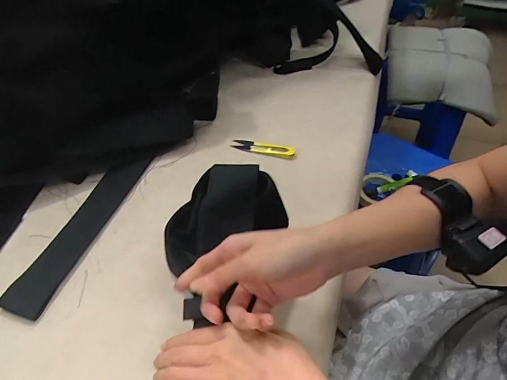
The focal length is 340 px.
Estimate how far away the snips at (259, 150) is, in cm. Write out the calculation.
Edges: (231, 145), (295, 155)
Actual span: about 10.4 cm
Span in pixels = sqrt((295 - 231)^2 + (155 - 145)^2) = 65 px
Depth = focal length * actual span / span in pixels = 340 * 10.4 / 65 = 54.4 cm
